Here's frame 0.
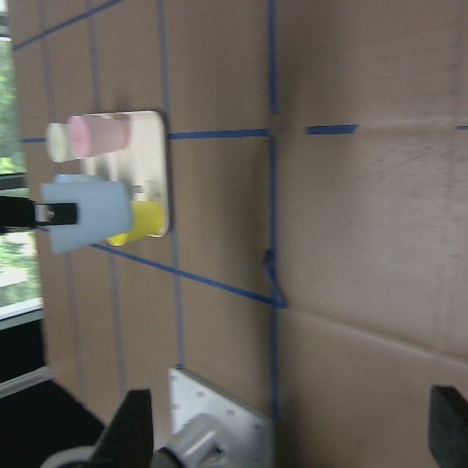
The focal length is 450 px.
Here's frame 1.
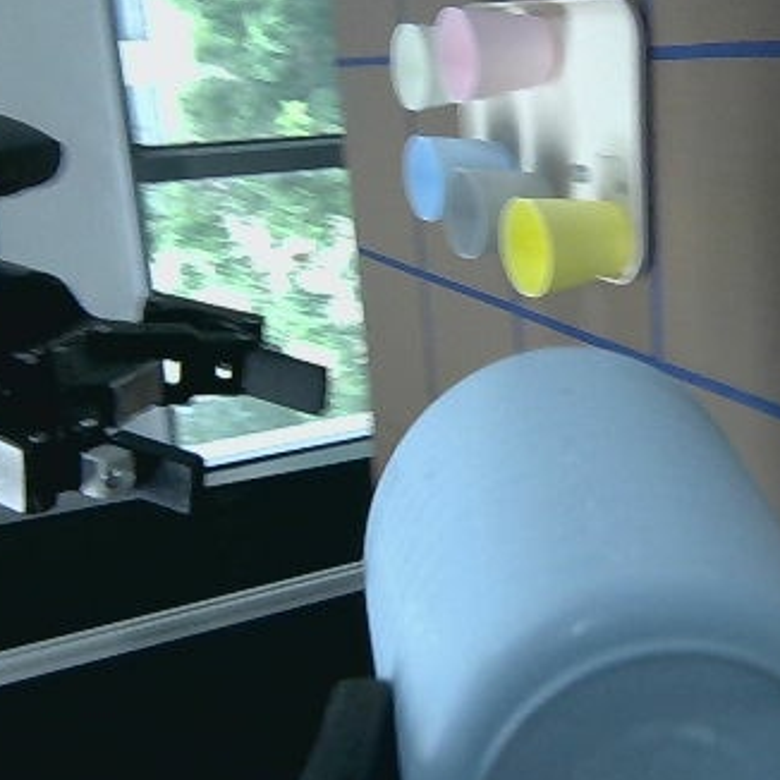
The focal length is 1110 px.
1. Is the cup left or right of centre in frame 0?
left
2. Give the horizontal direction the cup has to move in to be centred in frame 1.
left
